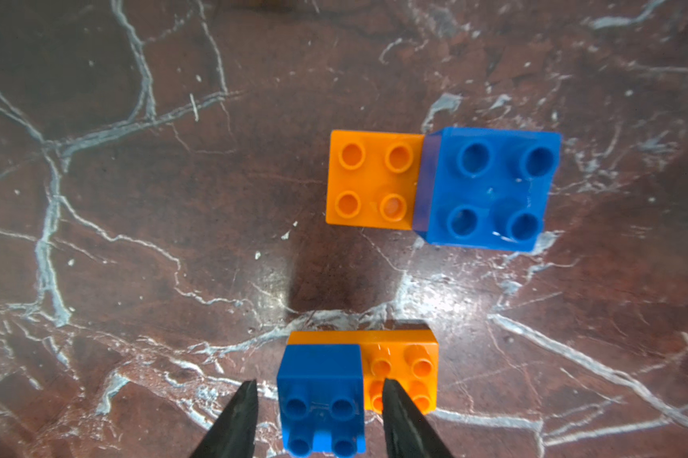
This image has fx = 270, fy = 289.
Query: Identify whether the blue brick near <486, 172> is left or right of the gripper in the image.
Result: Right, that's it.
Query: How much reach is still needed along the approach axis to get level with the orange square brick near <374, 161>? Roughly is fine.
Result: Estimated 0.03m.
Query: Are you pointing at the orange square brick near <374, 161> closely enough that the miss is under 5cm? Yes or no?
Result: No.
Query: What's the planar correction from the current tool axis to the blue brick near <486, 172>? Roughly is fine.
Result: Go 0.05m right and 0.07m up.
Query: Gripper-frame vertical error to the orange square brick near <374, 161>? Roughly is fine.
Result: Shift 0.07m up.
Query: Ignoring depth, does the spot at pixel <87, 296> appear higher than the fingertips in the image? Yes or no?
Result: Yes.
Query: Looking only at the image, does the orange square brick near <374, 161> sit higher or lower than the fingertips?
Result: The orange square brick near <374, 161> is higher in the image.
